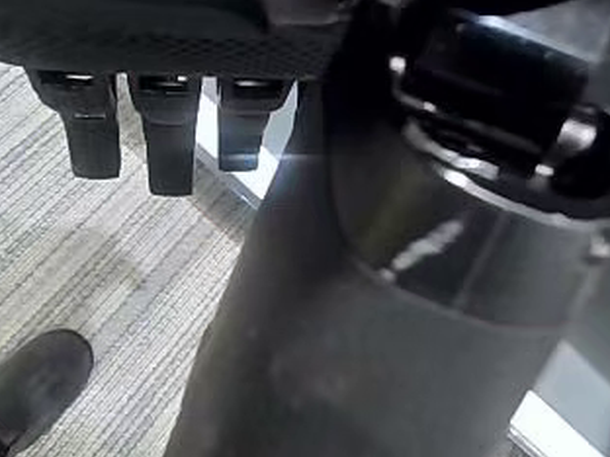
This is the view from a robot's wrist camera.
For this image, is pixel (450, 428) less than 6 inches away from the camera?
Yep

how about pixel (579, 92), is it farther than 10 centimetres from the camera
Nope

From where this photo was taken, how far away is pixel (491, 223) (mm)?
Its depth is about 57 millimetres.

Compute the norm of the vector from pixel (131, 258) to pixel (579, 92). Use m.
Somewhere around 0.554 metres.

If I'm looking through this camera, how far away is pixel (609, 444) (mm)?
The camera is 572 millimetres from pixel (609, 444).

